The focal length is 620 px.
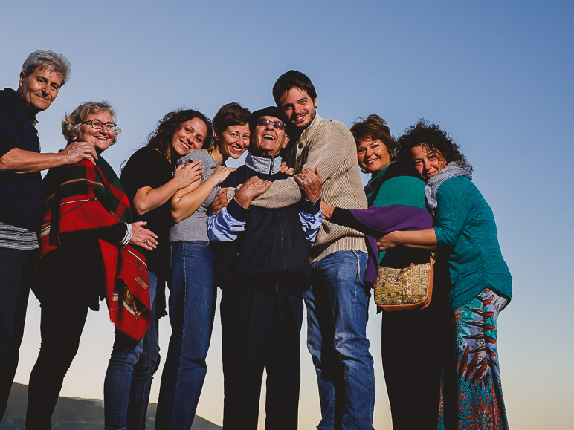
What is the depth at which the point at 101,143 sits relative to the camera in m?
3.46

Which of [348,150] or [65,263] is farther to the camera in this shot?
[348,150]

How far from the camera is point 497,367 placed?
3.56 metres

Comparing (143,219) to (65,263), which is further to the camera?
(143,219)

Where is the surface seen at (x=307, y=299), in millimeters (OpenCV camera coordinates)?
(118, 498, 3674)

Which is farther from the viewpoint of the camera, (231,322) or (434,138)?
(434,138)

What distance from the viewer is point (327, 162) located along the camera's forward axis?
354 centimetres

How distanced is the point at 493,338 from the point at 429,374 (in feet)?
1.35

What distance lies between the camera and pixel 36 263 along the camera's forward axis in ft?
9.42

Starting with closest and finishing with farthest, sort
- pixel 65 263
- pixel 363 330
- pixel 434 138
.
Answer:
pixel 65 263
pixel 363 330
pixel 434 138

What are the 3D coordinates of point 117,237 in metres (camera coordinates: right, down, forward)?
(-0.87, 0.12, 3.16)

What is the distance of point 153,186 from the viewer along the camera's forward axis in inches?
141

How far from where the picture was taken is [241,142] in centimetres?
403

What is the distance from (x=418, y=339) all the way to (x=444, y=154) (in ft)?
3.97

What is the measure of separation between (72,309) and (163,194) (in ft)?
2.95

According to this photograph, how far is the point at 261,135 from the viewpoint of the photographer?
359cm

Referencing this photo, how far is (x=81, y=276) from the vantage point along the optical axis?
2.88 meters

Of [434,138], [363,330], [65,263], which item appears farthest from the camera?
[434,138]

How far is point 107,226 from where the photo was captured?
3049 millimetres

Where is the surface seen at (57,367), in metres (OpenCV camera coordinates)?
(-1.04, 0.69, 2.79)

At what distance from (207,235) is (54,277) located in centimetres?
89

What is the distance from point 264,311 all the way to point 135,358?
33.8 inches

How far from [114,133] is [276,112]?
0.95 m
